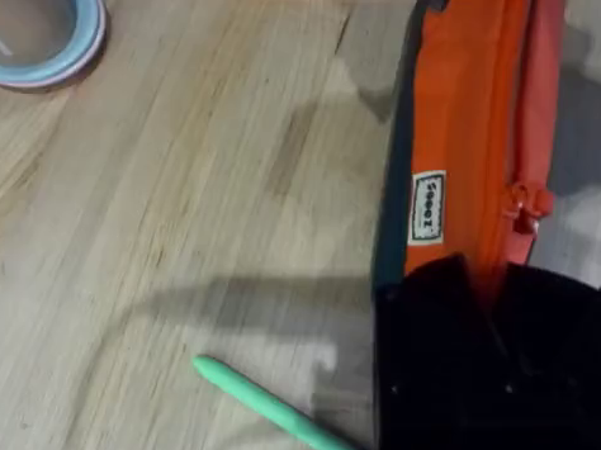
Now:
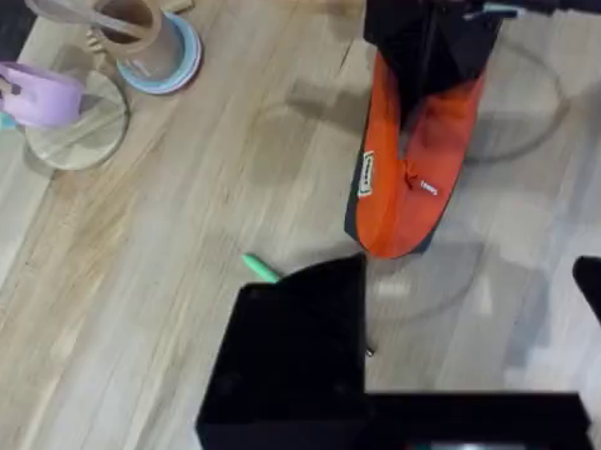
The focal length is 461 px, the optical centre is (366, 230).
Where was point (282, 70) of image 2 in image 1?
[244, 52]
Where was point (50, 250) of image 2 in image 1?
out of view
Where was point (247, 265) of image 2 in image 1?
[203, 376]
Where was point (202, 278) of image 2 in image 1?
[116, 409]
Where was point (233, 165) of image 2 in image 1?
[169, 203]
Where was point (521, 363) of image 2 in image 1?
out of view
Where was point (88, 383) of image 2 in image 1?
out of view
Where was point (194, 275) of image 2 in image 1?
[101, 405]
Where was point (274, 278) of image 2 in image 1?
[255, 397]
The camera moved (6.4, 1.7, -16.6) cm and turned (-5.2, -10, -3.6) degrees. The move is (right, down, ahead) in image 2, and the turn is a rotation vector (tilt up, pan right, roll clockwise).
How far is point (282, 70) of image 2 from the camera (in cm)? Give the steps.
Match in image 1: (244, 52)
Lens distortion: small
With the camera's turn undone = (244, 52) rotated by (5.2, 10, 3.6) degrees = (337, 3)
Shift in y = 3 - 70 = -67 px
Pixels from centre = 3 - 230 = -227 px
Depth = (focal length * move down - pixels from centre * move ahead) / shift = (461 * 1.7 - (-227) * (-16.6)) / (-67) = (783.7 - 3768.2) / (-67) = -2984.5 / (-67) = 44.5 cm
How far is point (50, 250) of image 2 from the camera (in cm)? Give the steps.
Match in image 1: out of view, so can't triangulate
Estimated depth: about 43.9 cm
